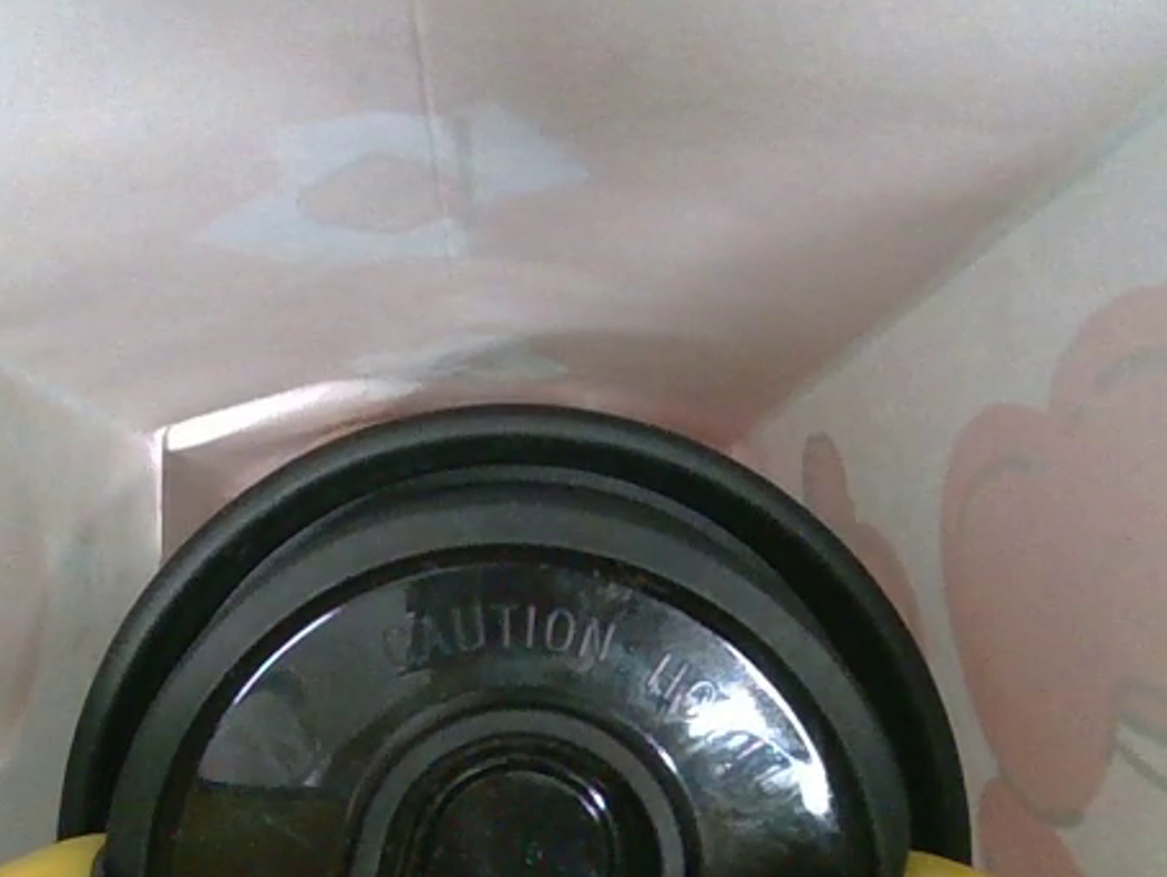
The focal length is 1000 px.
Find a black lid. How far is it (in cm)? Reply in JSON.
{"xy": [512, 765], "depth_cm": 8.2}
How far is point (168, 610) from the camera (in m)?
0.092
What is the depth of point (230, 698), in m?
0.083
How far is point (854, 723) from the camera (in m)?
0.082
